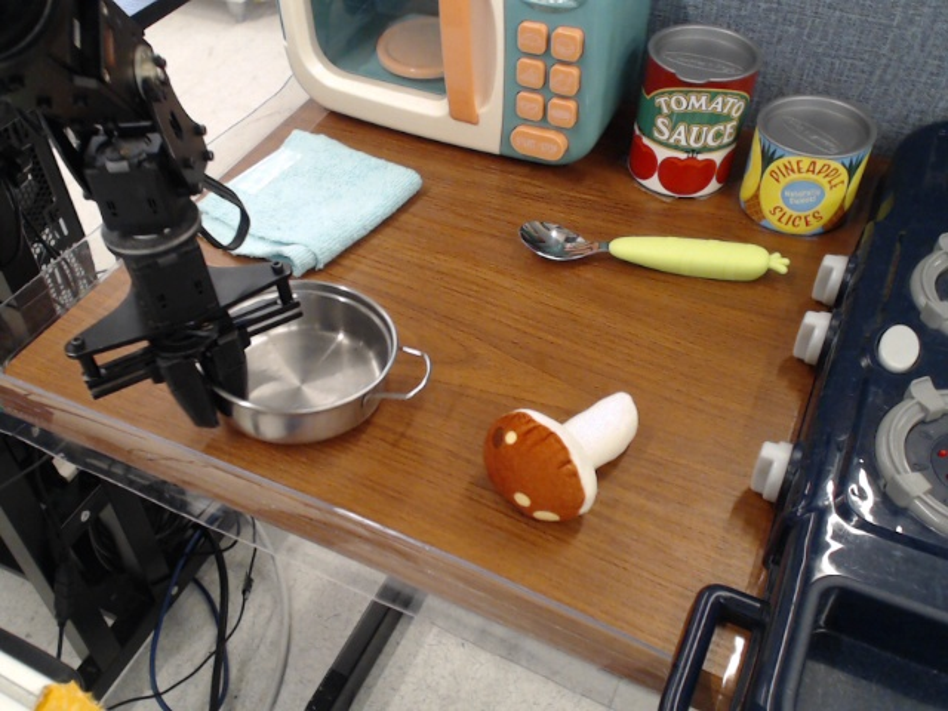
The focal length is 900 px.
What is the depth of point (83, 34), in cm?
28.3
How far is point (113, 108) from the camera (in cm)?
30.3
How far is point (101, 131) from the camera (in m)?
0.359
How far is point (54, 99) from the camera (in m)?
0.287
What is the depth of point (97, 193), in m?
0.347
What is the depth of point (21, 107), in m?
0.292
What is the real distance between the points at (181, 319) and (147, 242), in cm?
4.4
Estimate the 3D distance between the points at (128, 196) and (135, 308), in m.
0.069
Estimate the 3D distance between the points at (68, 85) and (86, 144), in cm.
9.0
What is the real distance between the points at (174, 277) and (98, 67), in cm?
10.9
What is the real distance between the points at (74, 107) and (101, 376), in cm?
14.0
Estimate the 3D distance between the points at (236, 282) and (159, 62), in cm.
11.0
